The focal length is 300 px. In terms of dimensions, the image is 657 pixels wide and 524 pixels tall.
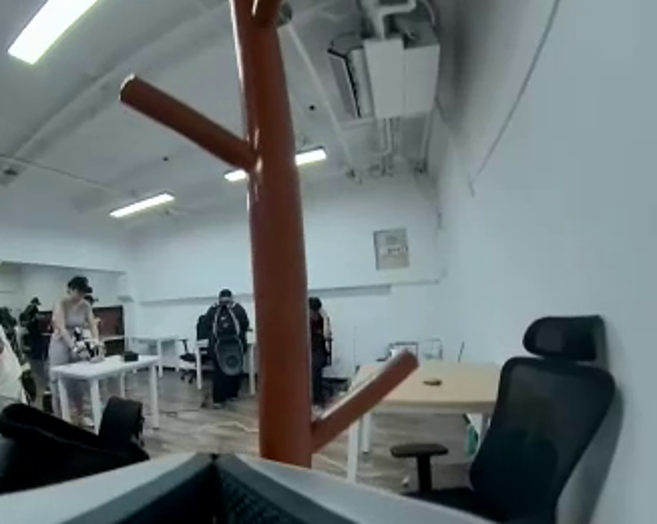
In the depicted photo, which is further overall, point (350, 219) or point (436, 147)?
point (350, 219)

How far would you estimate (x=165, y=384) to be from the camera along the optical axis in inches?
157.84

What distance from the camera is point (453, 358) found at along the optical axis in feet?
12.151

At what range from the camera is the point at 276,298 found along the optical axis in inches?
6.34

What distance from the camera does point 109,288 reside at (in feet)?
15.276

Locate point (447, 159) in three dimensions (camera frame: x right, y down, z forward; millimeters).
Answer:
(1315, -1105, 3426)

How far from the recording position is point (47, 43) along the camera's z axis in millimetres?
1080

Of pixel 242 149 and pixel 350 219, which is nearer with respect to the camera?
pixel 242 149

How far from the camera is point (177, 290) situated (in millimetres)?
4891

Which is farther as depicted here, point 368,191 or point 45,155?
point 368,191

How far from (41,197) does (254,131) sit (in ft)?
18.366

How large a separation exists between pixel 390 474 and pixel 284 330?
2.361m

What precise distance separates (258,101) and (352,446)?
1681mm

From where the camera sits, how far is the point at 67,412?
194.5 centimetres

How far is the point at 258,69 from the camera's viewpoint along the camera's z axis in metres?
0.179

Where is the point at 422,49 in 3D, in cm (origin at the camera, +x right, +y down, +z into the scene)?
(73.3, -145.9, 203.2)

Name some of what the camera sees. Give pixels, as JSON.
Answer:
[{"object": "black office chair", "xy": [547, 430]}]

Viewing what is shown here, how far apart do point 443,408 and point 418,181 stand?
3816 millimetres
